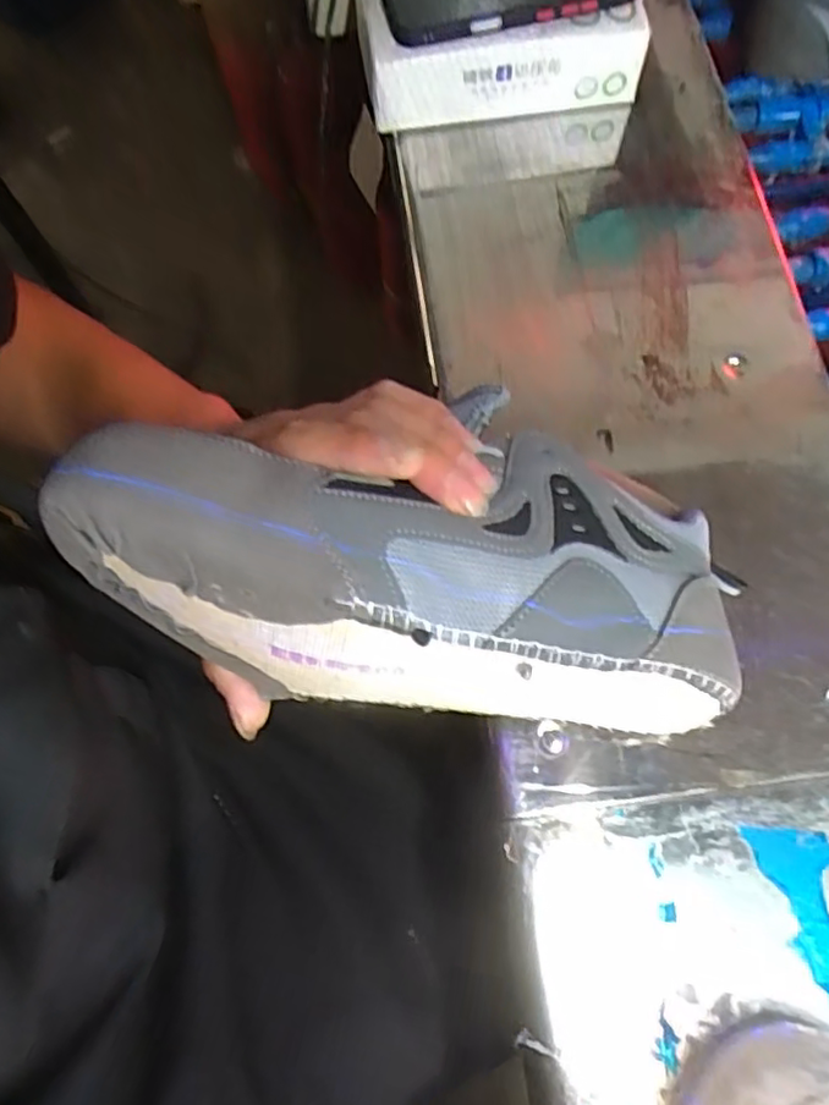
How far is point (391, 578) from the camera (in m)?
0.253
